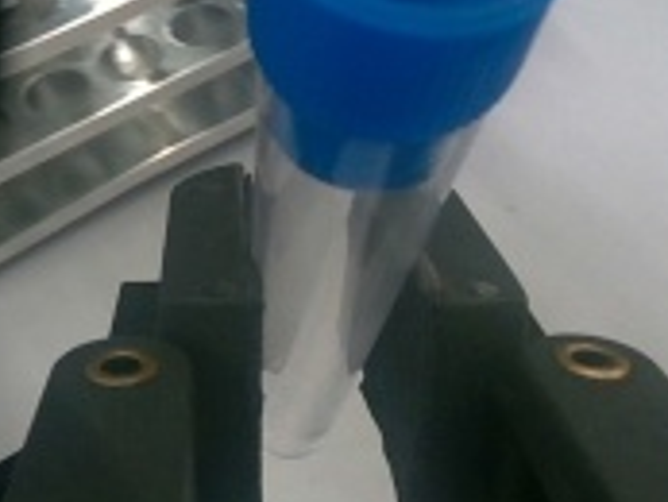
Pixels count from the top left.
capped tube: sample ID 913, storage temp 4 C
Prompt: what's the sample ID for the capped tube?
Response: The capped tube's sample ID is 913.

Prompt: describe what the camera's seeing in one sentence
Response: A clear tube with a blue cap sits between two dark gripper jaws, with a shiny metal rack on a pale surface behind it.

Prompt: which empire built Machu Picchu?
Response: the Inca Empire

Prompt: Give me the range from the camera to the point at [631, 318]. Tell me briefly.
Response: Roughly 23.2 cm from the viewpoint.

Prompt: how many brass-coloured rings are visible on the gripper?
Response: two rings

Prompt: If I'm looking through this camera, how far away is the tube @ [376, 133]? Tell me briefly.
Response: The depth is 5.6 cm.

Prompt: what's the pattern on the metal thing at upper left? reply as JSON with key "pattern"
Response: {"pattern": "round holes"}

